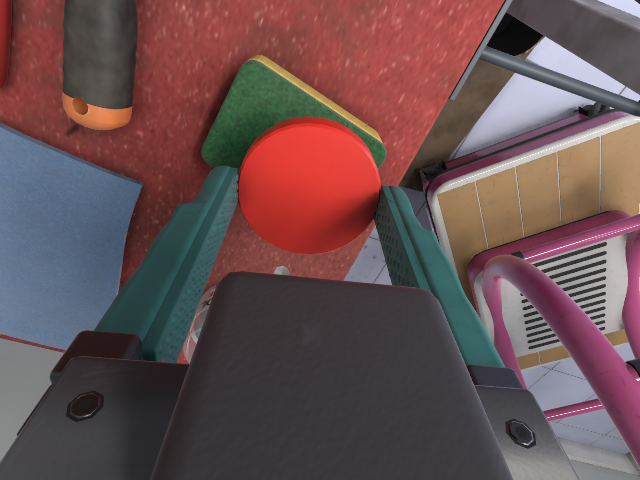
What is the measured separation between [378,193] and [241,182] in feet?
0.197

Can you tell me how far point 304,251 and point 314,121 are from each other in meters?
0.062

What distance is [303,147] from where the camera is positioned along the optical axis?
0.151 meters

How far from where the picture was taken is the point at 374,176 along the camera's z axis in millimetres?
158

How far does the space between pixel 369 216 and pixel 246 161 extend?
0.060 m

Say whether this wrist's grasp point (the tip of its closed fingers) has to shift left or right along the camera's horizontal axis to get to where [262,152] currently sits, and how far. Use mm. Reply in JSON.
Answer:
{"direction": "left", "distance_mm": 18}

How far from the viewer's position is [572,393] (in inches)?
64.57

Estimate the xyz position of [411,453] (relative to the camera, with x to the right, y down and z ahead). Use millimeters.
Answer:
(8, 19, 32)

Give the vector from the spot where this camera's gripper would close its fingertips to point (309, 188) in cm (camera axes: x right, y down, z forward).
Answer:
(0.1, -0.1, -0.7)

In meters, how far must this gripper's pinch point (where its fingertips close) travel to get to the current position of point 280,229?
0.022

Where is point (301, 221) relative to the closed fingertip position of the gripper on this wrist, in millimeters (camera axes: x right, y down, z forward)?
(-3, 13, 2)

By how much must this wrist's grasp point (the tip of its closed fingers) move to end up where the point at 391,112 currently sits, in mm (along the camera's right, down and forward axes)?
(51, -60, 67)

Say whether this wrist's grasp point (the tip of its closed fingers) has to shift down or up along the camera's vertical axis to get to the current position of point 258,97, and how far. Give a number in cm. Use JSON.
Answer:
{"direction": "up", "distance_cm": 5.5}

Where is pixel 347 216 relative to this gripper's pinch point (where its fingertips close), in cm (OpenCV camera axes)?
(1.8, 1.0, 0.1)

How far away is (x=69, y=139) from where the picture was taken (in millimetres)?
240

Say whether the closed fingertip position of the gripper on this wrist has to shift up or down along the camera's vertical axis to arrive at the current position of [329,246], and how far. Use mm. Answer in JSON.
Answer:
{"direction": "down", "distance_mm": 24}

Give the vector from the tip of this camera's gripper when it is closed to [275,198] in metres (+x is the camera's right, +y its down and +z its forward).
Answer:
(-0.015, 0.003, -0.004)

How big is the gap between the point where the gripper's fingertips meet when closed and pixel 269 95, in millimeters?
67

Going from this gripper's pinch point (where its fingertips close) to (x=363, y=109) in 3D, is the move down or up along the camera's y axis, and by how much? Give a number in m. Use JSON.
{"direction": "up", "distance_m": 0.061}

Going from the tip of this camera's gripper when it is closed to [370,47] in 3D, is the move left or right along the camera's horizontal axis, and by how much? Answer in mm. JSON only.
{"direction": "right", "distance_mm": 35}
